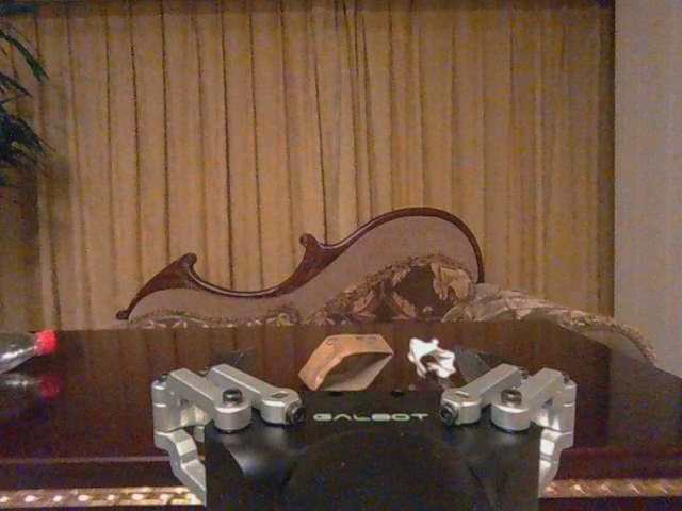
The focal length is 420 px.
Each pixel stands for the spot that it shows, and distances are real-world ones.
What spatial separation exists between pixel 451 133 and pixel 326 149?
735 millimetres

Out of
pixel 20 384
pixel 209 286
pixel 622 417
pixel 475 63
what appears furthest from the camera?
pixel 475 63

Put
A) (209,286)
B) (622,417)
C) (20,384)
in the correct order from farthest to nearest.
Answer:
(209,286)
(20,384)
(622,417)

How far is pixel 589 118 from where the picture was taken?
2421 millimetres

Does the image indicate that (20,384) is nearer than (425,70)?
Yes

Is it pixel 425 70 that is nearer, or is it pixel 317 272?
pixel 317 272

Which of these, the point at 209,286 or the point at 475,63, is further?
the point at 475,63

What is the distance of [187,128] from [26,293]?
1364 millimetres

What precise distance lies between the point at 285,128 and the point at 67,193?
1.326 metres

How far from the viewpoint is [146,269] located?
247.1 centimetres

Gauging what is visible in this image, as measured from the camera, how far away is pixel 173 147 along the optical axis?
2.408m

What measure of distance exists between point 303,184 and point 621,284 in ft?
5.667

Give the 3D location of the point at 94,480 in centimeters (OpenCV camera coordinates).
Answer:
(-19.4, 17.8, 33.1)

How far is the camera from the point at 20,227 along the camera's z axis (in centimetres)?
241.5

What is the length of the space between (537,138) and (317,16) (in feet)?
4.792

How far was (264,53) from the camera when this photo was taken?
2386mm

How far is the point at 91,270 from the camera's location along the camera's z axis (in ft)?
8.049

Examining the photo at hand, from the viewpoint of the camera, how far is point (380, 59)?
240.5 cm

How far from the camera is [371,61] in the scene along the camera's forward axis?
2.404 meters

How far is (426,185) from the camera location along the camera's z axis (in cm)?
245.0

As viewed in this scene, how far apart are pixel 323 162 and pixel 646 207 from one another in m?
1.595

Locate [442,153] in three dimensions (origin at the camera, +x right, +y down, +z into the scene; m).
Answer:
(0.623, -0.616, 2.437)

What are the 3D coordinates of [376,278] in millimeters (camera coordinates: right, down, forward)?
(163, 79, 1687)
